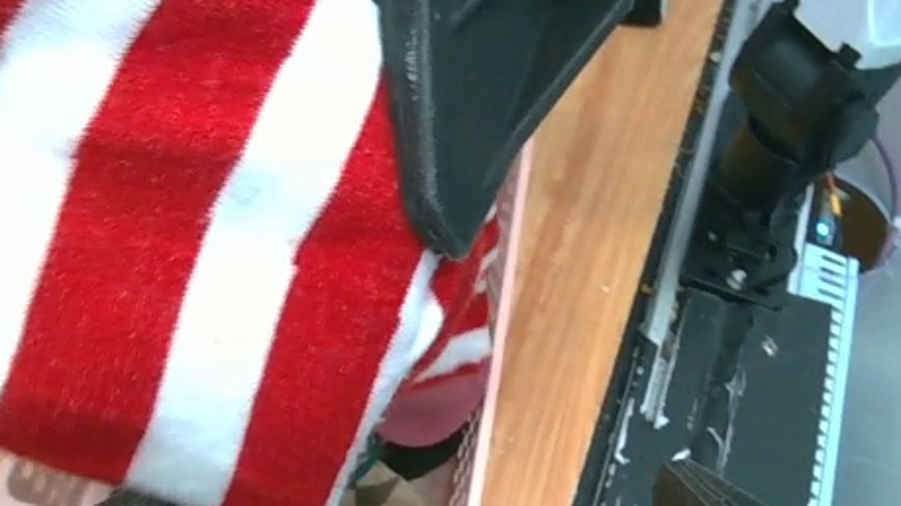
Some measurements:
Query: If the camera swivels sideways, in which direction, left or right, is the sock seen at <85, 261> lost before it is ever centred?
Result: right
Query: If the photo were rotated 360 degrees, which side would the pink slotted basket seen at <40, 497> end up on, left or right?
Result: left
